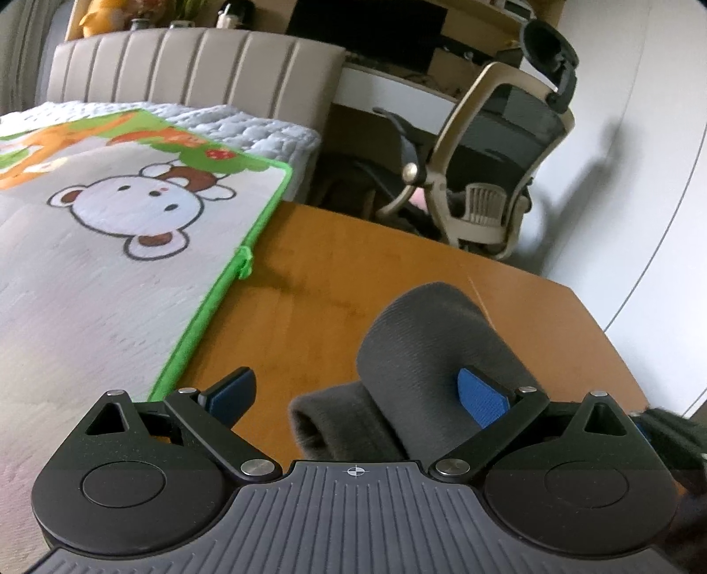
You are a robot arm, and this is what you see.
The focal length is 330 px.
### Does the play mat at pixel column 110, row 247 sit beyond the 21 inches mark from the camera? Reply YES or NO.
NO

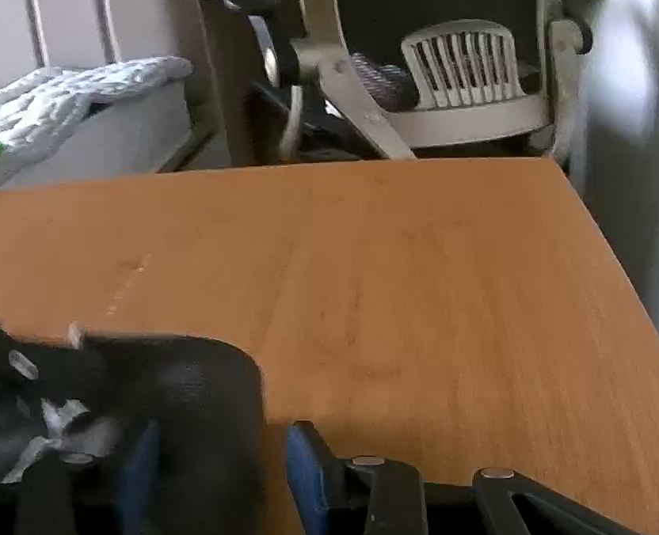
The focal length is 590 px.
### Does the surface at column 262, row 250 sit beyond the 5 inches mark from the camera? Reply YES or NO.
YES

